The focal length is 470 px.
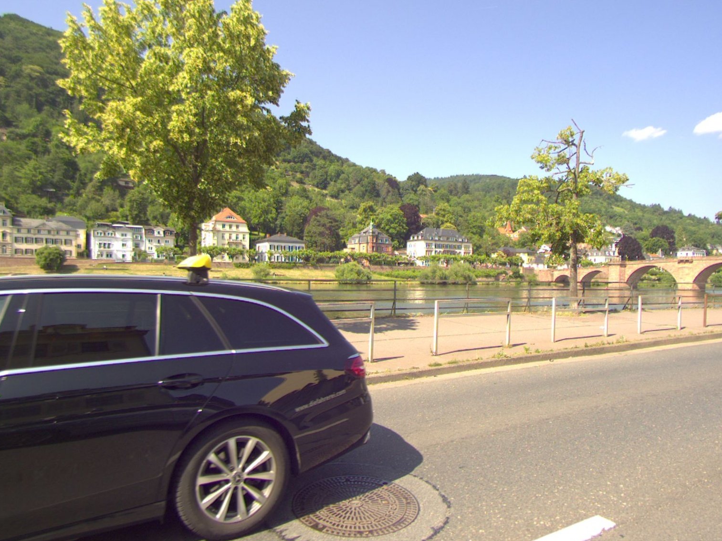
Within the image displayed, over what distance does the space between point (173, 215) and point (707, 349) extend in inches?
482

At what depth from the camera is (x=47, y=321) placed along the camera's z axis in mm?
2951

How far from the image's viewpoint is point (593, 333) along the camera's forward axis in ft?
36.0

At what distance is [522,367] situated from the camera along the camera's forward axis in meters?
7.78

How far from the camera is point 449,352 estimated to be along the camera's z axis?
827 centimetres

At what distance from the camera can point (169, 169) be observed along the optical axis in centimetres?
920

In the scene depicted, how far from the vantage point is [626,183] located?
50.4 feet

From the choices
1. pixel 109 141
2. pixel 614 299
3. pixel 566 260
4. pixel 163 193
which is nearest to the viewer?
pixel 109 141

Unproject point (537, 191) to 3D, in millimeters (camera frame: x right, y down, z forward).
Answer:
(6276, -2681, 16879)

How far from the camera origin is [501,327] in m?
11.6

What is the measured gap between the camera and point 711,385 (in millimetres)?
6605

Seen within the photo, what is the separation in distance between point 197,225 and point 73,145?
2.65 m

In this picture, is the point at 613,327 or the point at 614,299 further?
the point at 614,299

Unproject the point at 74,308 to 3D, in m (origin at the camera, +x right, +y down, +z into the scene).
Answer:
(-1.47, 0.19, 2.38)

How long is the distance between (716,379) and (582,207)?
1017 cm

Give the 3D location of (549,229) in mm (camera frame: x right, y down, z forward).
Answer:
(6573, -1372, 16506)

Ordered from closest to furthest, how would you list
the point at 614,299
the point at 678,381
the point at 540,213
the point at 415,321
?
the point at 678,381, the point at 415,321, the point at 540,213, the point at 614,299

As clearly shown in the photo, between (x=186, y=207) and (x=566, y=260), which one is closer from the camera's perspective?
(x=186, y=207)

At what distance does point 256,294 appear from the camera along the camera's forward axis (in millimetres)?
2921

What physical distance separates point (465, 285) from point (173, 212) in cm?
879

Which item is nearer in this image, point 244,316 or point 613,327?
point 244,316

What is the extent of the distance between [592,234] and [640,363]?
8488 mm

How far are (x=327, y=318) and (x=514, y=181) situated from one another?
15985mm
